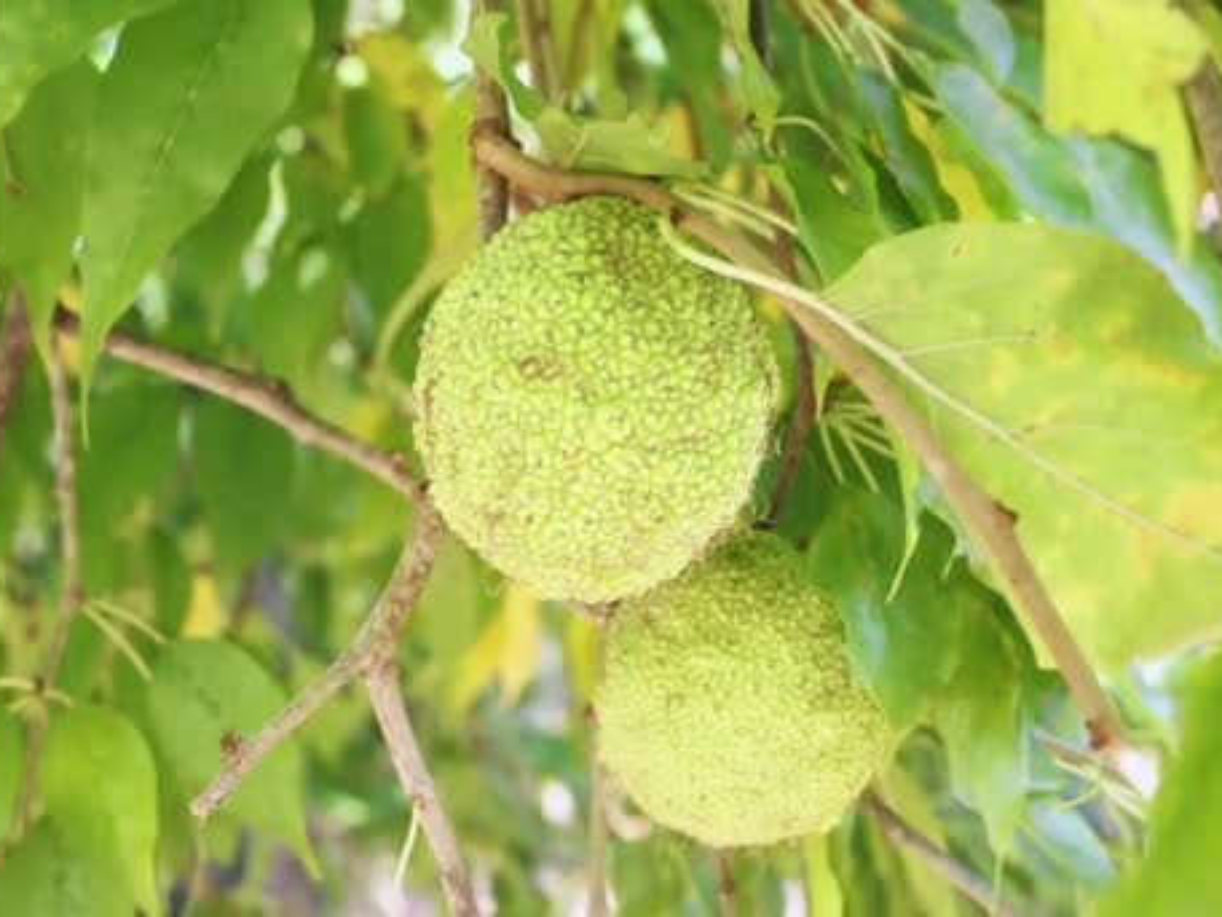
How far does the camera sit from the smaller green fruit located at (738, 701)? about 96.4 centimetres
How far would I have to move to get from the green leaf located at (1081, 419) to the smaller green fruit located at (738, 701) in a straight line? about 19.5 centimetres
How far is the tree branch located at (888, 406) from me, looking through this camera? about 82.7 centimetres
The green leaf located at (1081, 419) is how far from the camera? about 81.1 centimetres
